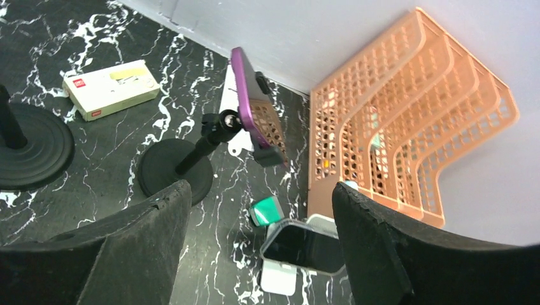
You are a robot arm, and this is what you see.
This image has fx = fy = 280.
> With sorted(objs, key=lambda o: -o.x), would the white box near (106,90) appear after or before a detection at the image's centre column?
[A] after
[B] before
A
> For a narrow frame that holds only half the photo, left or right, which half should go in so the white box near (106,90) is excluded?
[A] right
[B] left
A
